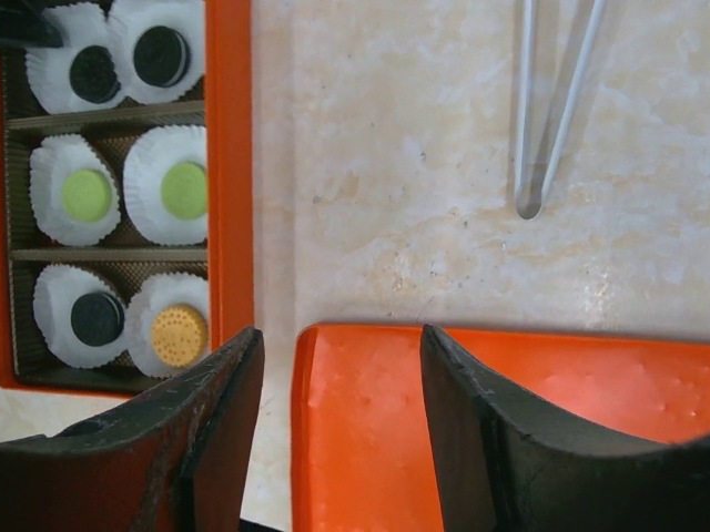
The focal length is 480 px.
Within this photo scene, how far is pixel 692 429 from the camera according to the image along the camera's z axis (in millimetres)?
298

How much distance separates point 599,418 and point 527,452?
298mm

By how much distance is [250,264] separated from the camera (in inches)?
14.33

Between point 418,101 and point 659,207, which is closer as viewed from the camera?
point 659,207

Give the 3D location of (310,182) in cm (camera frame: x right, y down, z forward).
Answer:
(-3.4, -6.3, 36.4)

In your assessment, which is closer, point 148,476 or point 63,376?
point 148,476

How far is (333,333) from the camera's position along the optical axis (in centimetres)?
36.1

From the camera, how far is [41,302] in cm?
40.3

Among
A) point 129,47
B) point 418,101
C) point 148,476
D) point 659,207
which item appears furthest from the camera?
point 129,47

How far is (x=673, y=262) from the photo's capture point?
0.990ft

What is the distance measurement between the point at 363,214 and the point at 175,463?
11.46 inches

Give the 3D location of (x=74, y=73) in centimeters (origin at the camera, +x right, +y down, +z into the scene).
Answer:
(-23.3, -16.0, 39.6)

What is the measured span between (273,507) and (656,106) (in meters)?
0.399

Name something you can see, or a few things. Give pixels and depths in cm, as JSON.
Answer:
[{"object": "orange lid", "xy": [595, 382], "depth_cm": 31.4}]

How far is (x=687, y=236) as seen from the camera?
29.9 centimetres

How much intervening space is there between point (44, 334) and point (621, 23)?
0.496 m

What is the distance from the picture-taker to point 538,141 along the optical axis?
1.052ft

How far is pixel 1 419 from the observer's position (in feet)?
1.486
